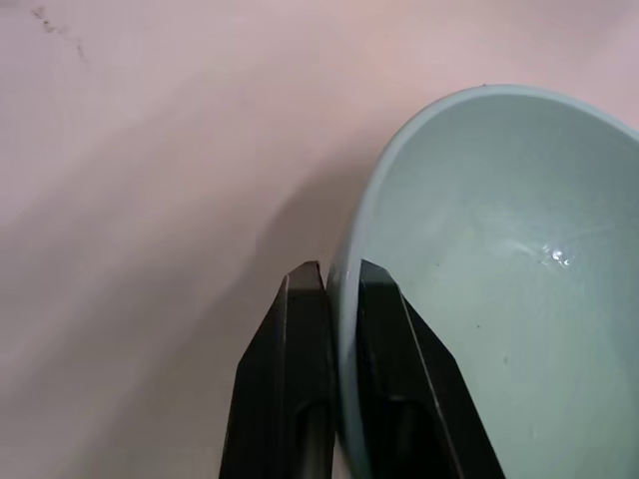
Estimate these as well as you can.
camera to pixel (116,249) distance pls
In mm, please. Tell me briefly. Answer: Pixel (116,249) has a depth from the camera of 134mm.
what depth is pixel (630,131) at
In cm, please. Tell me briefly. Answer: In camera coordinates, pixel (630,131) has a depth of 11.1cm.
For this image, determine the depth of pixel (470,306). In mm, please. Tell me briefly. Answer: In camera coordinates, pixel (470,306) has a depth of 129mm.
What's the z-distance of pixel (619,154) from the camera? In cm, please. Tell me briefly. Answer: In camera coordinates, pixel (619,154) has a depth of 11.5cm.
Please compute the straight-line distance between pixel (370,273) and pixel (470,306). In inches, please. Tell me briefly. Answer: In the real scene, pixel (370,273) and pixel (470,306) are separated by 2.7in, point to point.
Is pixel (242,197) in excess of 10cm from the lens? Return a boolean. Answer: true
